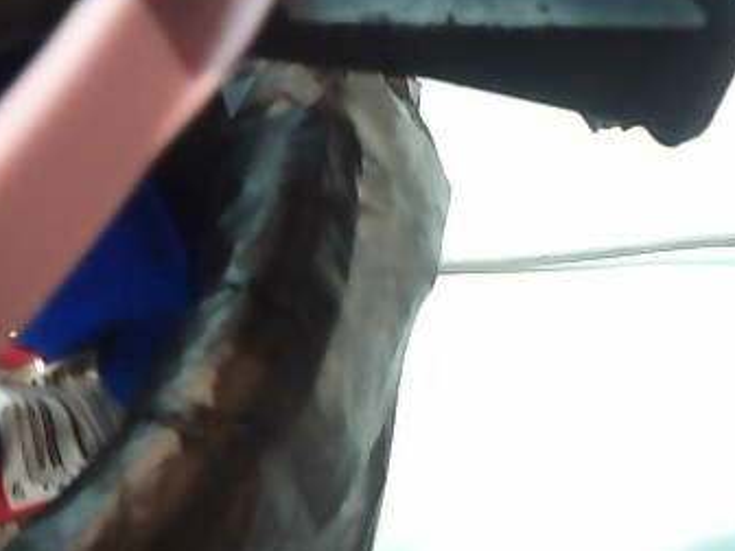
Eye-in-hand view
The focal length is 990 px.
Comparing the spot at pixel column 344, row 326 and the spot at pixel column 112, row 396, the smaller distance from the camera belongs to the spot at pixel column 344, row 326.
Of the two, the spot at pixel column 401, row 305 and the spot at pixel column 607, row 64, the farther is the spot at pixel column 401, row 305.
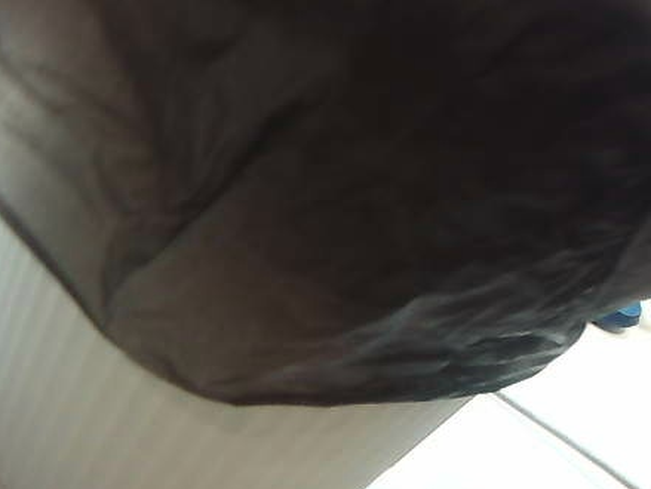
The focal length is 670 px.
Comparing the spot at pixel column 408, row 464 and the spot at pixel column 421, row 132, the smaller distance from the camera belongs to the spot at pixel column 421, row 132.
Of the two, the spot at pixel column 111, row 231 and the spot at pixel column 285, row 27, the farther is the spot at pixel column 111, row 231.
